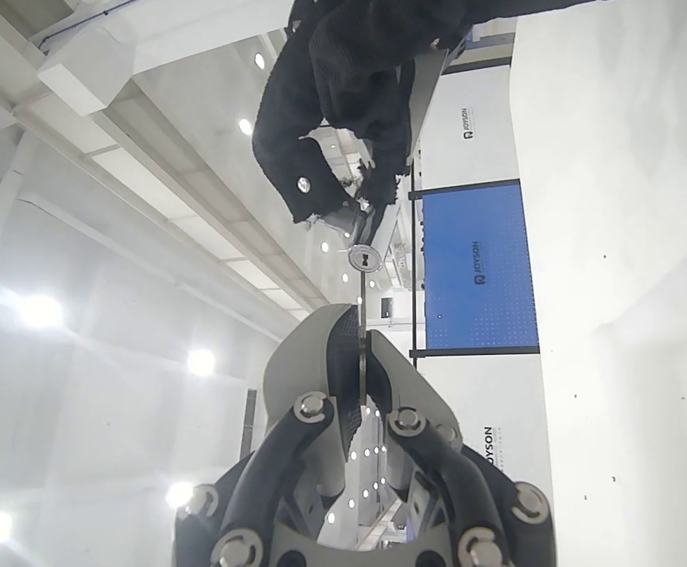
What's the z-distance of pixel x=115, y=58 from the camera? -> Estimated at 163.9in.
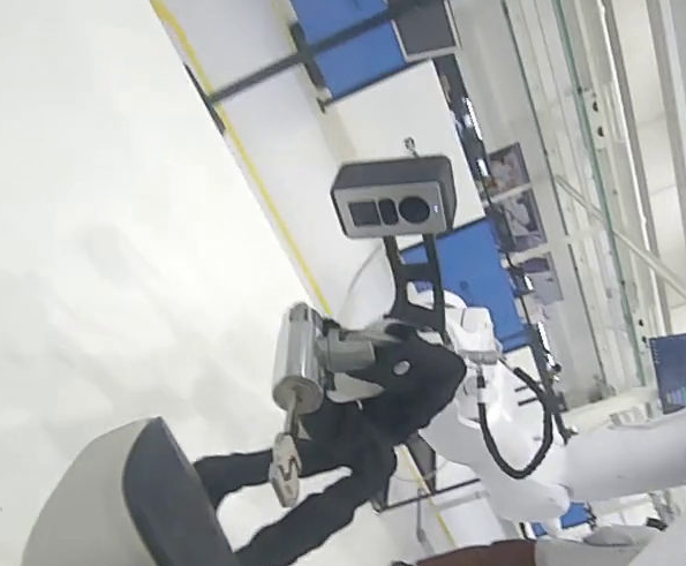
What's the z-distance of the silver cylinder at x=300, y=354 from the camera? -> Estimated at 8.4in.
